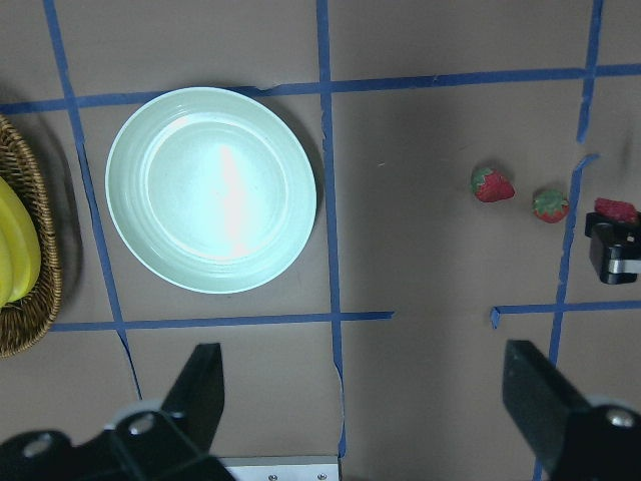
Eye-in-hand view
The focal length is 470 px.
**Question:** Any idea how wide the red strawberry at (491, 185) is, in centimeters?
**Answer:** Around 3.5 centimeters across.

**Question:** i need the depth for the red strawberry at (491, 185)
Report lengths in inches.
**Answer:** I'd say 16.8 inches.

